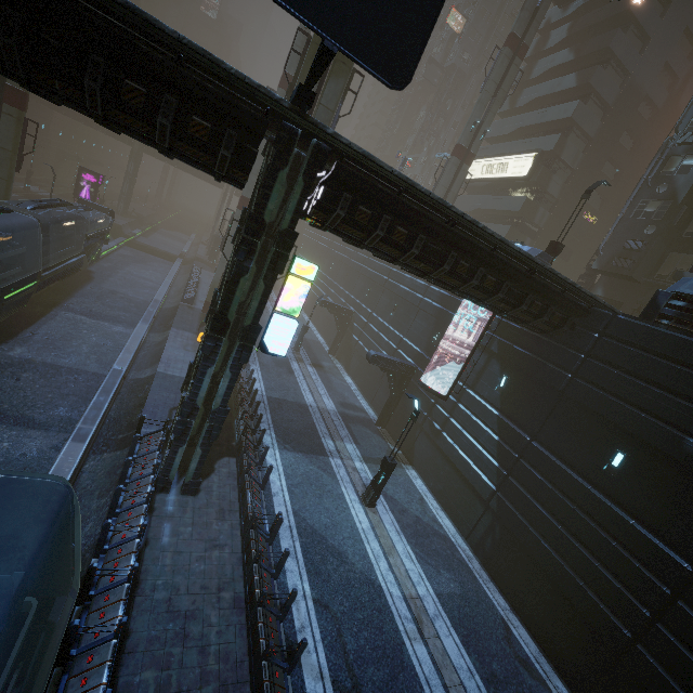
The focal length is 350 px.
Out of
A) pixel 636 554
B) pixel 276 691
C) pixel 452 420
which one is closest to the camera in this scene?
pixel 276 691

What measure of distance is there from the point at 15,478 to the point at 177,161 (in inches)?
2365

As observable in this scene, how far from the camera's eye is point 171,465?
1146 centimetres

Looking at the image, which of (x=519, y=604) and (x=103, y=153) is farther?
(x=103, y=153)

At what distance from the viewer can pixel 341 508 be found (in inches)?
586

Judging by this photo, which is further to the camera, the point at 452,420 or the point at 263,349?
the point at 452,420

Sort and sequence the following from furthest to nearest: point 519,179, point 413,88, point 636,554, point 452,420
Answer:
point 413,88
point 519,179
point 452,420
point 636,554

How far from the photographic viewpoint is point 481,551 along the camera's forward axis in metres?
15.6

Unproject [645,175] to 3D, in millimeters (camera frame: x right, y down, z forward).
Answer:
(20697, -11789, 23953)

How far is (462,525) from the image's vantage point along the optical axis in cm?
1683

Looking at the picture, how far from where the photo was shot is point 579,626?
11820 mm

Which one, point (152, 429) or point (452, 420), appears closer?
point (152, 429)

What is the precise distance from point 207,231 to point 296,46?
62368 mm

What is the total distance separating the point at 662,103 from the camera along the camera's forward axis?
34781 millimetres

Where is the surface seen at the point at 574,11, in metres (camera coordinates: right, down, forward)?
(23.39, -34.40, 35.56)

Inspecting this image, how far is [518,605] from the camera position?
1368 cm

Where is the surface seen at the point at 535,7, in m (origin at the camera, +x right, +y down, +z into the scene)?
(15.46, -27.77, 28.34)

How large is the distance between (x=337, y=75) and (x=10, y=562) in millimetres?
20601

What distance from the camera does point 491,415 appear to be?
16.9 m

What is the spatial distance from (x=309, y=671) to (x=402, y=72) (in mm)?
13882

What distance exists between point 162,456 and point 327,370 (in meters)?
17.5

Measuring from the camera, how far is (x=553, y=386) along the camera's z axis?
14.7 meters

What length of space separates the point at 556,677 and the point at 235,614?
36.6ft
